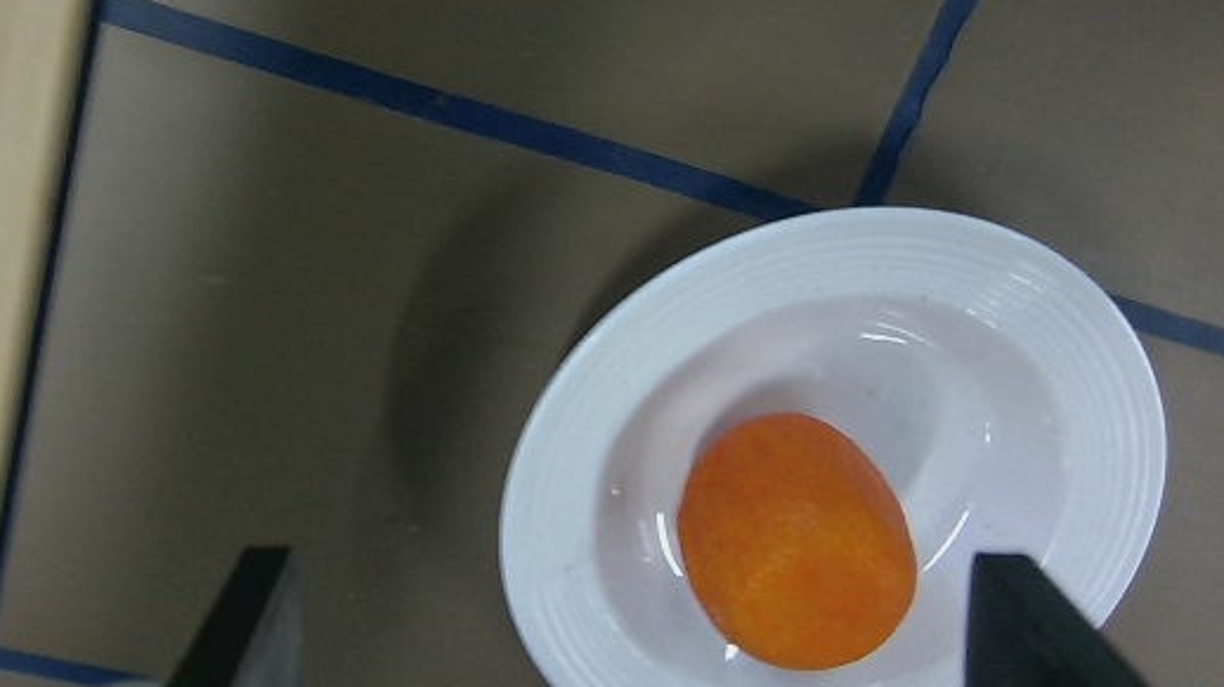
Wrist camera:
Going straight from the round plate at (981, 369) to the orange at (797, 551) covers 9 cm.
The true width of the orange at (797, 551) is 7 cm.
